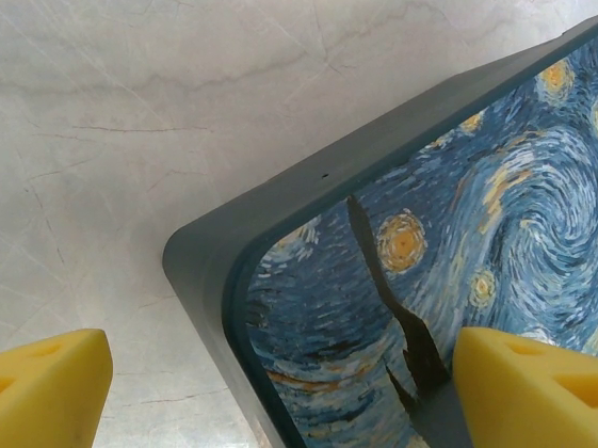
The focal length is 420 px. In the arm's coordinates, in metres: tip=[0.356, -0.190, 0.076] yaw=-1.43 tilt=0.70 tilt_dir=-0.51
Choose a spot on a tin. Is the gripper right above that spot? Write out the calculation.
Tin: at (497, 203)
Going straight down, the gripper lands at: (281, 351)
Error right in the image: about 0.048 m
Error up in the image: about 0.033 m
Image right, in the arm's axes = (cos(yaw), sin(yaw)) = (cos(-1.43), sin(-1.43)) = (0.140, -0.990)
Image up, in the arm's axes = (-sin(yaw), cos(yaw)) = (0.990, 0.140)
Move = error right * image right + error up * image up = 0.048 * (0.140, -0.990) + 0.033 * (0.990, 0.140) = (0.039, -0.043) m
Goal = tip + move = (0.356, -0.190) + (0.039, -0.043) = (0.395, -0.233) m
Length of the move = sqrt(0.039^2 + (-0.043)^2) = 0.058 m
Lined up (within 0.02 m)? 0.058 >= 0.02, so no
